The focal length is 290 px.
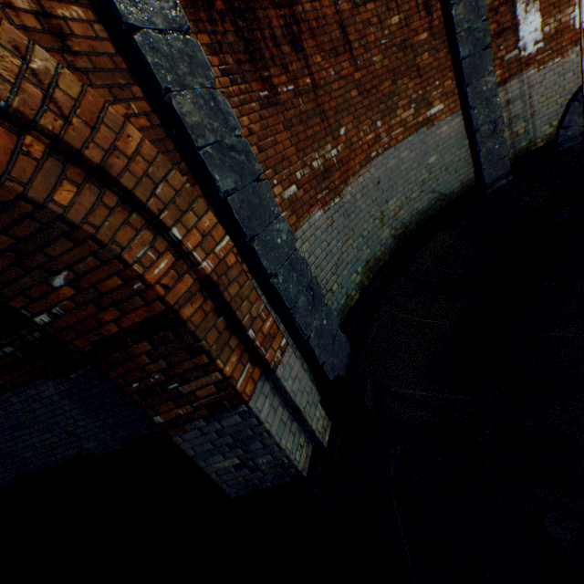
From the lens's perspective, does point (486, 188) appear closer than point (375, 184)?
No

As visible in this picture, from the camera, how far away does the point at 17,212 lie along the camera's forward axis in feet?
4.63

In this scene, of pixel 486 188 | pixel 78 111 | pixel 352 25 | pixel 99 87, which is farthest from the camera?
pixel 486 188

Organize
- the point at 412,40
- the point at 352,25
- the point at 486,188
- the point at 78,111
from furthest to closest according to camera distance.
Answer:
the point at 486,188, the point at 412,40, the point at 352,25, the point at 78,111

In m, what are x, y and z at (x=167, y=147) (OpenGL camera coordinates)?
(-0.92, 1.07, -2.16)

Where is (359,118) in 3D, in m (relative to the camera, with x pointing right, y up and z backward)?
(1.01, 2.62, -4.40)

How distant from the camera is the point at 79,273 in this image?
175 centimetres

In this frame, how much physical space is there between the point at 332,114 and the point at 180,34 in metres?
2.38

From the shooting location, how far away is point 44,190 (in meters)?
1.41

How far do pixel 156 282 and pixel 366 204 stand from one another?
12.0 ft

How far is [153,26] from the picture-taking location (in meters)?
2.01

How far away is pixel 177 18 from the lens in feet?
7.25

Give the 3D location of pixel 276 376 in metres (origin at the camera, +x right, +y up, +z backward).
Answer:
(-0.13, -0.74, -2.54)

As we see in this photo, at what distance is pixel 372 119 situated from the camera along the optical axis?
15.0 ft

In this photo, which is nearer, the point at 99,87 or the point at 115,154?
the point at 115,154

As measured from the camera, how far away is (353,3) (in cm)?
412

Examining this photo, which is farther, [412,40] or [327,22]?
[412,40]

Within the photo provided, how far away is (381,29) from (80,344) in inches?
225

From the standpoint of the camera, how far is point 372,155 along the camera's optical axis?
15.2 feet

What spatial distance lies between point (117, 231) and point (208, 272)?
60cm

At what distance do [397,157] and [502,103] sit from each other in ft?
8.79

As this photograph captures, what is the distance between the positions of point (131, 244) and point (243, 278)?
0.88m

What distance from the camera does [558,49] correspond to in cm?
541
